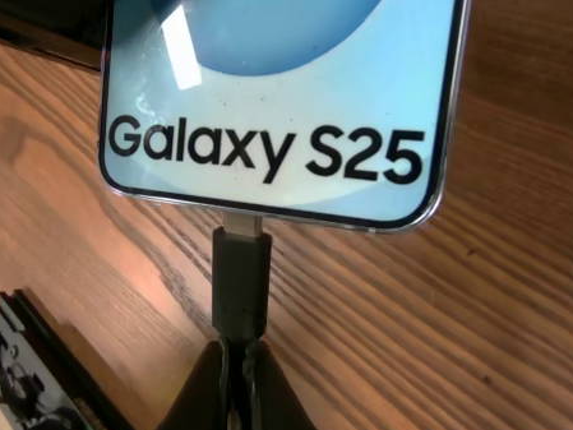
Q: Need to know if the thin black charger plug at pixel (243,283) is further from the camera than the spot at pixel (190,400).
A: yes
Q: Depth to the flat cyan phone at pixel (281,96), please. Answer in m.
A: around 0.076 meters
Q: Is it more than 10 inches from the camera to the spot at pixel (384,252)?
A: no
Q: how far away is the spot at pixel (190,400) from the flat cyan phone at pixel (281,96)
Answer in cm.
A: around 5.4 centimeters
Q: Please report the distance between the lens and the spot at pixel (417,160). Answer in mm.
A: around 70 millimeters
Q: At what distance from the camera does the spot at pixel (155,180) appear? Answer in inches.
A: around 3.3 inches
